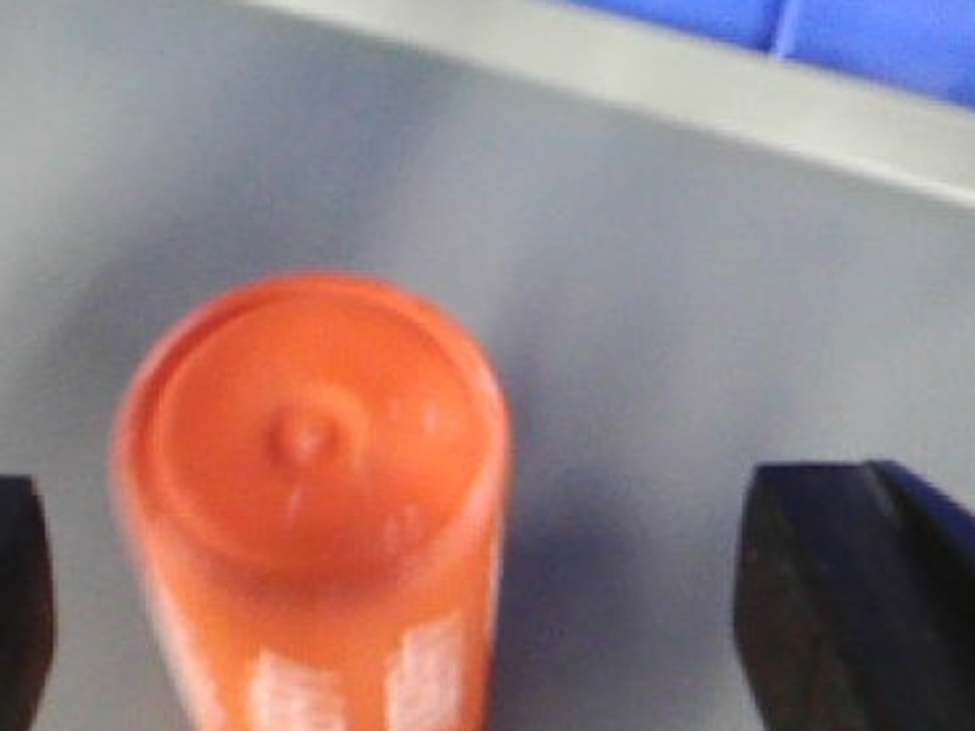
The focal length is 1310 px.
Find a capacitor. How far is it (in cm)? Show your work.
Pixel: (316, 533)
Opposite edges: (128, 539), (498, 574)
Size in pixels = √((498 - 128)² + (574 - 539)²) = 372 px
Actual size ≈ 4.4 cm
Depth = focal length · actual size / size in pixels = 1310 · 4.4 / 372 = 15.5 cm
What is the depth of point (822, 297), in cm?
25.2
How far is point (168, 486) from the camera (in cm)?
14.9
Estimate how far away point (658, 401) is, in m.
0.242
